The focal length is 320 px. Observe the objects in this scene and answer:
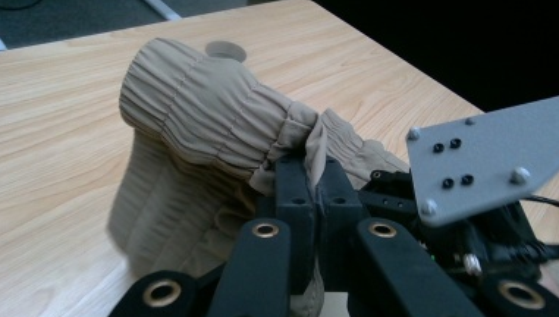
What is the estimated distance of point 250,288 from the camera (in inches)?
2.17

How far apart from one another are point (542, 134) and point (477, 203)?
38 mm

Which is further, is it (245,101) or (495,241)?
(495,241)

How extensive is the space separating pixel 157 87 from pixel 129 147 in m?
0.175

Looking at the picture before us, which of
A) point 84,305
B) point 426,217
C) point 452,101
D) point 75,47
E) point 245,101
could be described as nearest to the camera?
point 245,101

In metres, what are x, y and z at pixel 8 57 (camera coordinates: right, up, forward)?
(-0.252, 0.094, 0.287)

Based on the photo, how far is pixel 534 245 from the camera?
13.7 centimetres

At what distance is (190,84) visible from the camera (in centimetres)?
10.4

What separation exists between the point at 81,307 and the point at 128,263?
0.033 meters

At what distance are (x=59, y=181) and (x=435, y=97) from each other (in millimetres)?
447

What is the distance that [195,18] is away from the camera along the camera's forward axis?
16.60 inches

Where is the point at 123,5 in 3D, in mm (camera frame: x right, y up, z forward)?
(-812, 801, 1632)

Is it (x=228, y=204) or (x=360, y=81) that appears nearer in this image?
(x=228, y=204)

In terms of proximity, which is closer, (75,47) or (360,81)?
(75,47)

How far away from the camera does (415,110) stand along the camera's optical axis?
0.410 metres

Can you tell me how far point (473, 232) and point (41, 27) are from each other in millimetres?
1752

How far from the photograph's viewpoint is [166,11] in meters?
1.646

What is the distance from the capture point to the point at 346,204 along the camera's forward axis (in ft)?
0.263

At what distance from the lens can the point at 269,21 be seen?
0.467m

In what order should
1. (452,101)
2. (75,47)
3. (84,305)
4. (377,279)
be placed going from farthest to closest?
(452,101)
(75,47)
(84,305)
(377,279)

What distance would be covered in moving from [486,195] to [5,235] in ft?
0.857

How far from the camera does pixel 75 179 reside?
0.744 ft

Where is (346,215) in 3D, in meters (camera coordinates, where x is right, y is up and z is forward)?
(0.017, -0.014, 0.080)
